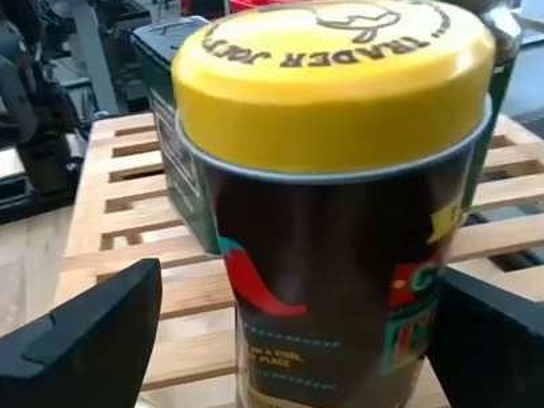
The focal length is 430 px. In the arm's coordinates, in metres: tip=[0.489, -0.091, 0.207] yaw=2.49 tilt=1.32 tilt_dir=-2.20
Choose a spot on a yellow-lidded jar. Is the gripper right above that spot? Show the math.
Yellow-lidded jar: at (335, 224)
Spot straight below the gripper: (292, 381)
Gap right in the picture: about 0.006 m
Gap up in the picture: about -0.028 m (measured in the arm's xy plane; from this camera angle, the point appears above the landing spot)
Picture right, in the arm's axes = (cos(yaw), sin(yaw)) = (cos(2.49), sin(2.49)) = (-0.795, 0.606)
Picture up, in the arm's axes = (-sin(yaw), cos(yaw)) = (-0.606, -0.795)
Move = gap right * picture right + gap up * picture up = 0.006 * (-0.795, 0.606) + (-0.028) * (-0.606, -0.795) = (0.012, 0.026) m
Goal = tip + move = (0.489, -0.091) + (0.012, 0.026) = (0.501, -0.065) m
Length of the move = sqrt(0.012^2 + 0.026^2) = 0.029 m
Lined up (within 0.02 m)? 0.029 >= 0.02, so no
